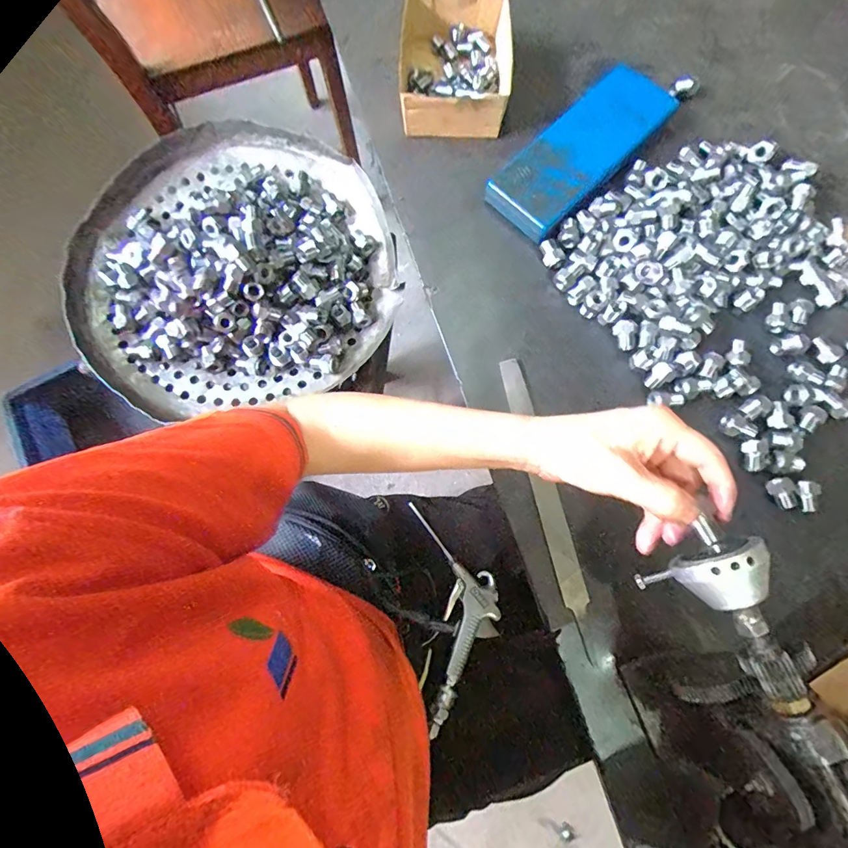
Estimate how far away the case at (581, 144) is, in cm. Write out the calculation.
Opposite edges: (506, 219), (653, 82)
Actual size ~ 22.9 cm
Size in pixels = sqrt((653 - 506)**2 + (219 - 82)**2) = 201 px
Focal length ~ 440 px
Distance from the camera = focal length * actual size / size in pixels = 440 * 22.9 / 201 = 50.1 cm
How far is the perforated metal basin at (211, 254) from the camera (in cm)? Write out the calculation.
Opposite edges: (62, 271), (398, 271)
Actual size ~ 39.2 cm
Size in pixels = 398 - 62 = 336 px
Distance from the camera = focal length * actual size / size in pixels = 440 * 39.2 / 336 = 51.3 cm
